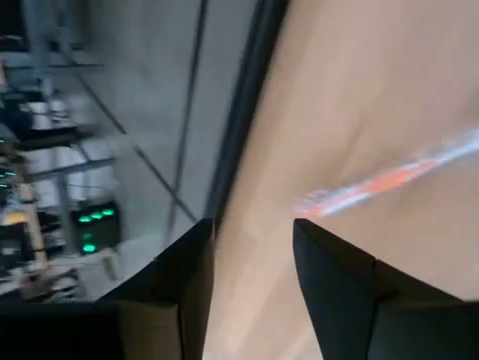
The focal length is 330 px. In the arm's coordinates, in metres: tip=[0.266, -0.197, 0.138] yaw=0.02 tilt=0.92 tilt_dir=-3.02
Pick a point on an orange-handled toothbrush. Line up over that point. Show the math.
Orange-handled toothbrush: pixel (408, 175)
Where the gripper would land: (443, 144)
Error right in the picture ~ -0.014 m
Error up in the picture ~ -0.025 m
Picture right, in the arm's axes = (cos(yaw), sin(yaw)) = (cos(0.02), sin(0.02)) = (1.000, 0.020)
Picture up, in the arm's axes = (-sin(yaw), cos(yaw)) = (-0.020, 1.000)
Move = error right * picture right + error up * picture up = -0.014 * (1.000, 0.020) + (-0.025) * (-0.020, 1.000) = (-0.013, -0.025) m
New position = tip + move = (0.266, -0.197) + (-0.013, -0.025) = (0.253, -0.222) m
Length of the move = sqrt((-0.013)**2 + (-0.025)**2) = 0.028 m
Lined up to begin with (within 0.02 m)? 0.028 >= 0.02, so no
